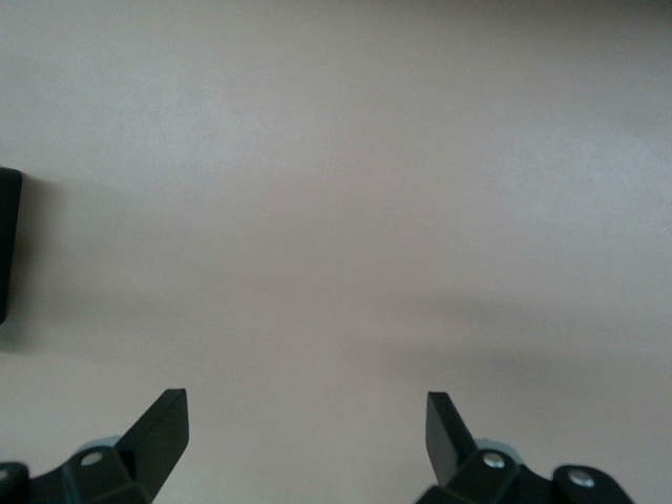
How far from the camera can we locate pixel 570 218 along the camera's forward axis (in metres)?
0.546

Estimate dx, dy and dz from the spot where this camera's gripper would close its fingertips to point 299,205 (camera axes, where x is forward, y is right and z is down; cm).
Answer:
(38.7, -4.2, -12.5)

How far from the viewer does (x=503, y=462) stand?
10.4cm

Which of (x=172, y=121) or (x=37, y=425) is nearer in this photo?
(x=172, y=121)

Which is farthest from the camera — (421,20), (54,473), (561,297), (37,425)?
(37,425)

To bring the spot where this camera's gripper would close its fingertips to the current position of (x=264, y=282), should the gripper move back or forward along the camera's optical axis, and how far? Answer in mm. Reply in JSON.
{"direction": "forward", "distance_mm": 402}

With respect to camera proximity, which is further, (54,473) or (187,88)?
(187,88)

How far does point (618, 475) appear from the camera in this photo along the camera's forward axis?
0.590 m

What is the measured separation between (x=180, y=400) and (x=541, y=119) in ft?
1.814

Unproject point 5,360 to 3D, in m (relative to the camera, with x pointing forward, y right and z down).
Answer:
(0.587, -0.485, 0.156)

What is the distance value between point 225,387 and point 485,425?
38.1 cm

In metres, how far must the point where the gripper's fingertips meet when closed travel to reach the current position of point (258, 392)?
0.457

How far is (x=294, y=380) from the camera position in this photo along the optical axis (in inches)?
22.92

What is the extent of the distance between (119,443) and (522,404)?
589 millimetres

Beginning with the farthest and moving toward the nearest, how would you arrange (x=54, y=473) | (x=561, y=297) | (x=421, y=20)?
1. (x=561, y=297)
2. (x=421, y=20)
3. (x=54, y=473)

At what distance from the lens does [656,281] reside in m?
0.555

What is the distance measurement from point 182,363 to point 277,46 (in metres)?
0.456

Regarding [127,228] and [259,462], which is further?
[259,462]

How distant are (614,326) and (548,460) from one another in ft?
0.716

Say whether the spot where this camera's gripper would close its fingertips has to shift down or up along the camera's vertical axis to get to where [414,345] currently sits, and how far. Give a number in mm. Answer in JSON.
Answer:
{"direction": "down", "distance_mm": 70}

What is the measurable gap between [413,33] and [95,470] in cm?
56.1

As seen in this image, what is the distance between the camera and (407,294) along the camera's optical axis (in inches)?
22.18

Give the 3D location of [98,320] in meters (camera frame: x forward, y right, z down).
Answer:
(0.577, -0.344, 0.096)

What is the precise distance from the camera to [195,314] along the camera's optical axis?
0.573 m

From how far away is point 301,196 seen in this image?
54.9 centimetres

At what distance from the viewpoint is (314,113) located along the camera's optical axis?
53.5 cm

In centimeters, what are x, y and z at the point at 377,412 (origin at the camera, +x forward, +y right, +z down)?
(58.6, 5.6, 22.9)
